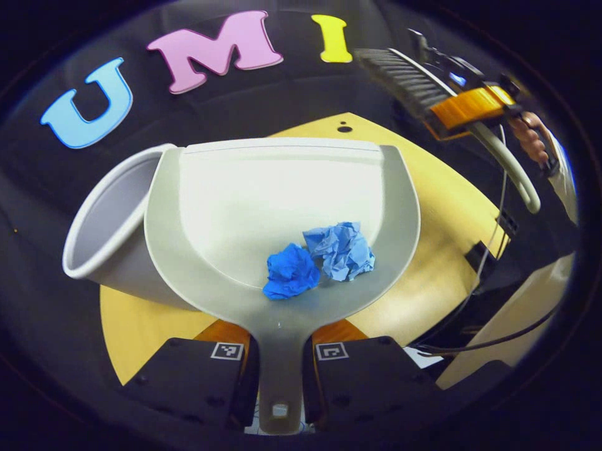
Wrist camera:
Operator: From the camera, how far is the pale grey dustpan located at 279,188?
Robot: ~6.2 inches
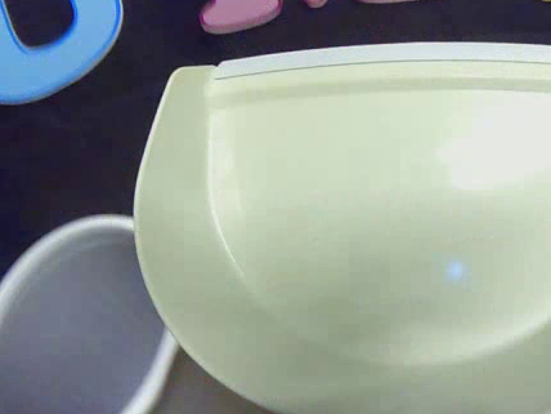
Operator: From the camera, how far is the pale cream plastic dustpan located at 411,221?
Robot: ~5.5 inches
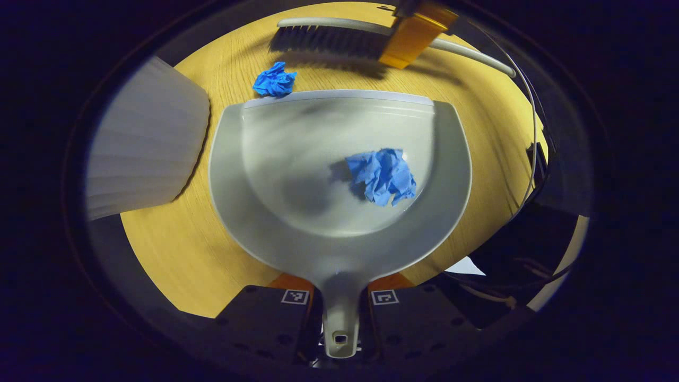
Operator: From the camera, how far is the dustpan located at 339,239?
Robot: ~5.7 inches
